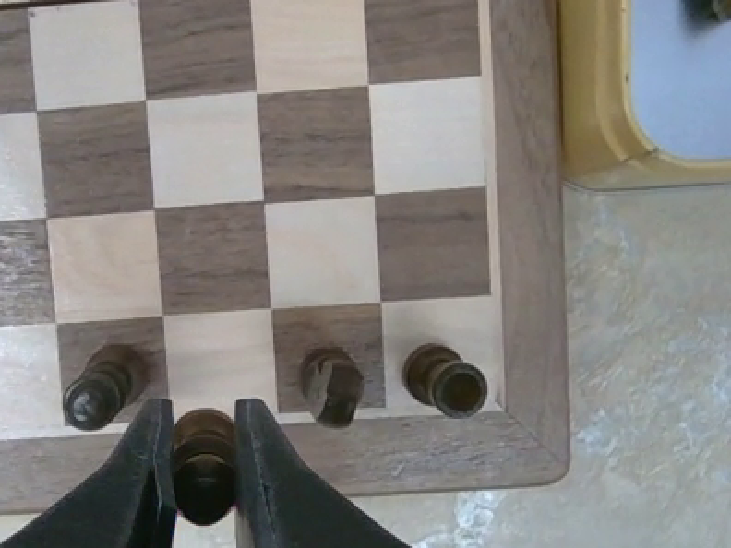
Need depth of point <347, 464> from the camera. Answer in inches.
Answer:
9.0
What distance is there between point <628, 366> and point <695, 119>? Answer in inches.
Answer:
3.0
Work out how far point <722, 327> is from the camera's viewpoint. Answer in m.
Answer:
0.271
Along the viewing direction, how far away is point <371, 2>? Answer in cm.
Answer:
22.7
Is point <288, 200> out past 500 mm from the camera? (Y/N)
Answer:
N
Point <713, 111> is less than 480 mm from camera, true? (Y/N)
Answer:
Y
